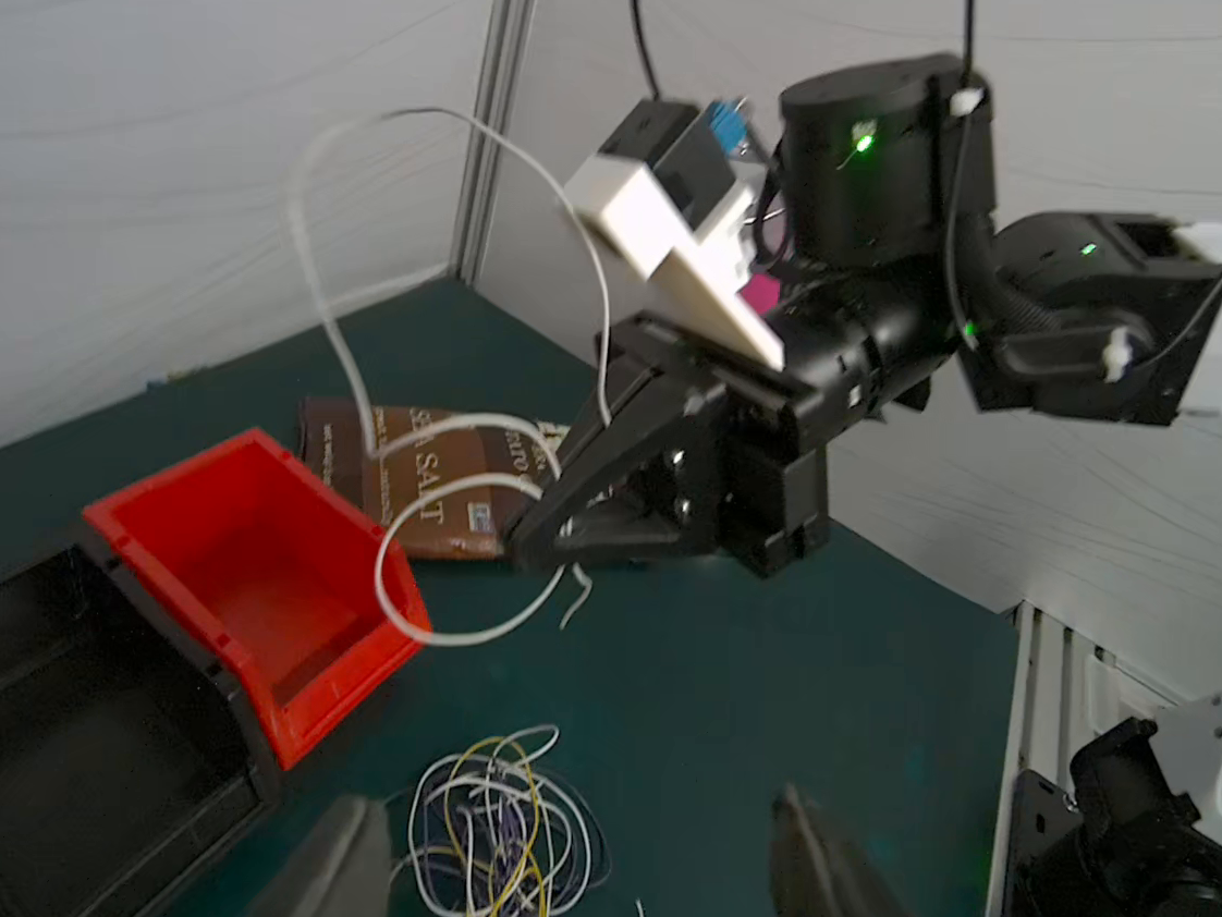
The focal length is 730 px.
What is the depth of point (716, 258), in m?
0.215
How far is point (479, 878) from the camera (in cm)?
40.7
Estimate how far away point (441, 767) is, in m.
0.449
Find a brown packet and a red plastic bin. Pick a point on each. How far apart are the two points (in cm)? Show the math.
Brown packet: pixel (463, 523), depth ≈ 57.4 cm
Red plastic bin: pixel (237, 537), depth ≈ 52.7 cm
Offset across the image ≈ 15.5 cm
Depth offset = 57.4 - 52.7 = 4.7 cm
Distance = √(offset across the image² + depth offset²) = √(15.5² + 4.7²) = 16.2 cm
